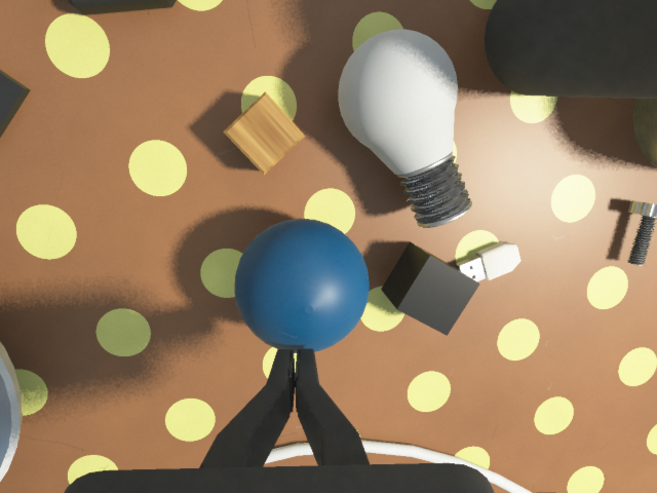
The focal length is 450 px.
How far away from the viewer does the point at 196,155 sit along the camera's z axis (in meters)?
0.20

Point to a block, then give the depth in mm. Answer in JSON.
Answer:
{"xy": [264, 133], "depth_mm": 179}

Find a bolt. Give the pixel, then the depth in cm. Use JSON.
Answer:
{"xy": [643, 231], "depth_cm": 22.9}

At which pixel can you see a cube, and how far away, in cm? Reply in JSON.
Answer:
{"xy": [428, 289], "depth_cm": 20.0}

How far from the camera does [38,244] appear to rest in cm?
19.9

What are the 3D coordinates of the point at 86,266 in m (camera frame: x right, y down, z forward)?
(-0.110, 0.009, 0.204)

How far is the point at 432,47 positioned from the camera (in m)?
0.16

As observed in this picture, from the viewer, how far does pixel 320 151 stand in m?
0.21

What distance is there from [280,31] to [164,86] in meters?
0.06

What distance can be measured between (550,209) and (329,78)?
0.13m

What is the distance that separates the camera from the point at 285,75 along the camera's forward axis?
19.7 cm

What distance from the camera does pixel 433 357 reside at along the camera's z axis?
241 mm

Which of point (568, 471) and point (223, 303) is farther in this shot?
point (568, 471)

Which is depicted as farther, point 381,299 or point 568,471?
point 568,471

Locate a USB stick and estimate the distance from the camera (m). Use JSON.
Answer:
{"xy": [491, 262], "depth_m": 0.224}

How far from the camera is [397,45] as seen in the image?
161 millimetres

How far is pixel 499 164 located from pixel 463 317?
0.08 metres

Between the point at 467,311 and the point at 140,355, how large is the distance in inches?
6.59

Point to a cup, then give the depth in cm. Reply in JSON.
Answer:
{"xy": [574, 47], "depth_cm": 14.5}

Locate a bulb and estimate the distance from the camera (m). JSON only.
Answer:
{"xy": [408, 118], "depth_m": 0.164}

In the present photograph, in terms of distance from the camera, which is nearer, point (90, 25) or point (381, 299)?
point (90, 25)

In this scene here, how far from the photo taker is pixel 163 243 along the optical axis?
20.7 centimetres

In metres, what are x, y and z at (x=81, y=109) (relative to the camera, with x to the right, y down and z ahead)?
(-0.104, -0.058, 0.189)
